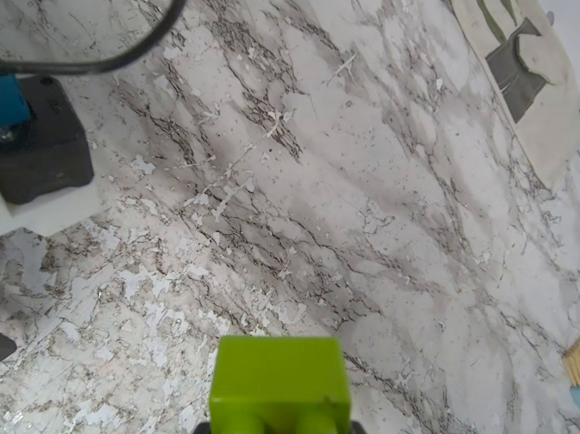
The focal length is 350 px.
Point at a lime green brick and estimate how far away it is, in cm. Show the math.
Pixel: (279, 403)
Edges: (210, 397), (350, 400)
Size in the image = √((350 − 210)² + (400 − 397)²) = 140 px
Actual size ≈ 2.9 cm
Depth = focal length × actual size / size in the image = 350 × 2.9 / 140 = 7.2 cm
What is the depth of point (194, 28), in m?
0.270
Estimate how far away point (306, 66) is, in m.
0.305
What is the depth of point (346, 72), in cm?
32.1
